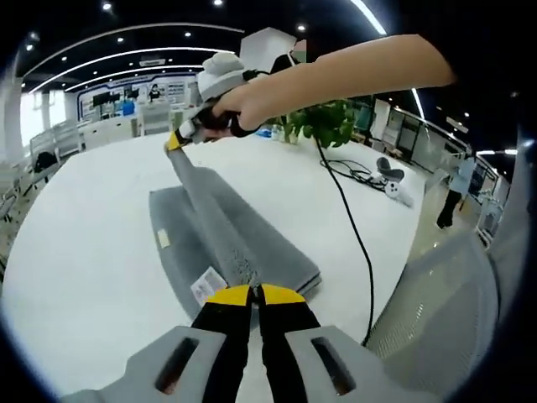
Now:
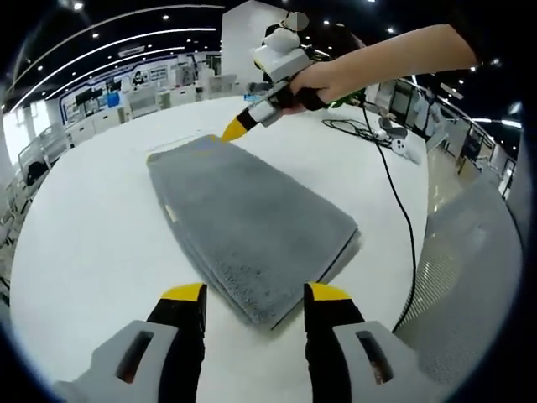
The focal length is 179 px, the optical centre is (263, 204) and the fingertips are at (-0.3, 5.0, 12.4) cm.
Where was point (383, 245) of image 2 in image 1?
[343, 291]
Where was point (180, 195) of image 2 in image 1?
[173, 228]
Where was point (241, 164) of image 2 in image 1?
[227, 203]
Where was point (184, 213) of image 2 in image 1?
[173, 244]
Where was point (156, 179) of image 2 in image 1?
[154, 209]
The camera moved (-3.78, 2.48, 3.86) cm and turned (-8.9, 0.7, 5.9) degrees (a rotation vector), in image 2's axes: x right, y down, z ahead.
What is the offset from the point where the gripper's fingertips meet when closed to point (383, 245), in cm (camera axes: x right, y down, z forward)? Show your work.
Same point in image 1: (343, 291)
Lens distortion: too large to triangulate
Depth by eye ≈ 20.3 cm
Right of the camera ≈ 16.9 cm
Down from the camera ≈ 5.8 cm
Offset = (right, down, depth) - fingertips = (16.9, 5.8, 20.3) - (-0.3, 5.0, 12.4) = (17.2, 0.8, 7.9) cm
Between the fingers? no
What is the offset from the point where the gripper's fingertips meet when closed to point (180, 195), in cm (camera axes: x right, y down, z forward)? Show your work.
Same point in image 1: (173, 228)
Lens distortion: too large to triangulate
Depth by eye ≈ 24.4 cm
Right of the camera ≈ -12.2 cm
Down from the camera ≈ -1.4 cm
Offset = (right, down, depth) - fingertips = (-12.2, -1.4, 24.4) - (-0.3, 5.0, 12.4) = (-11.9, -6.4, 12.0) cm
Between the fingers? no
